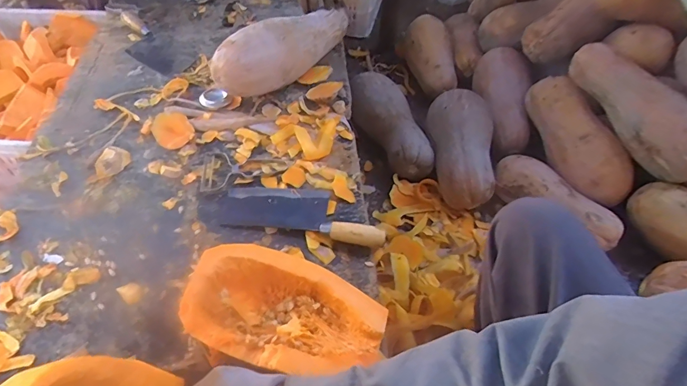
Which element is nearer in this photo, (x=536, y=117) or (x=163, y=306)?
(x=163, y=306)

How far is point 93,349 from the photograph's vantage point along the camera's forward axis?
1.701ft

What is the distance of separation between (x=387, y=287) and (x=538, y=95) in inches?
27.22

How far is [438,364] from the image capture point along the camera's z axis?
361 mm

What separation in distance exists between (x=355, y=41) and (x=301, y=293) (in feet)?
4.15

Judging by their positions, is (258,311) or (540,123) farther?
(540,123)

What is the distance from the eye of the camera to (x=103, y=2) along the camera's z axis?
1.09 meters

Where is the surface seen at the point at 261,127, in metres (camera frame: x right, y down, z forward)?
(-0.156, -0.123, 0.772)

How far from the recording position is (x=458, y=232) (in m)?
1.03

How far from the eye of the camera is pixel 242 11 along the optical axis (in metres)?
1.06

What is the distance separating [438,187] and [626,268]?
0.46 metres

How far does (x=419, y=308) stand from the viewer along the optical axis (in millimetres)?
746

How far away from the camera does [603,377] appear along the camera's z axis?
261 millimetres

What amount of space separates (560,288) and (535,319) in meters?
0.08

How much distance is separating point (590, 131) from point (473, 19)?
681mm

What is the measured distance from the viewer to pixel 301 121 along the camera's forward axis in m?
0.80

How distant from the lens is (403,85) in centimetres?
143.2

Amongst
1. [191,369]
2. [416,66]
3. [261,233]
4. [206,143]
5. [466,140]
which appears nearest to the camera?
[191,369]

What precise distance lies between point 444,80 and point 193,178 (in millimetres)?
889

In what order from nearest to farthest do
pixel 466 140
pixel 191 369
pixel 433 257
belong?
pixel 191 369
pixel 433 257
pixel 466 140

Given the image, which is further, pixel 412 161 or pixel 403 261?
pixel 412 161

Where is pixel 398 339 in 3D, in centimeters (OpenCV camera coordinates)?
(9.0, 24.5, 69.1)

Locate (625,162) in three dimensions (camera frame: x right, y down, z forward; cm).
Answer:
(65.1, -7.0, 99.9)
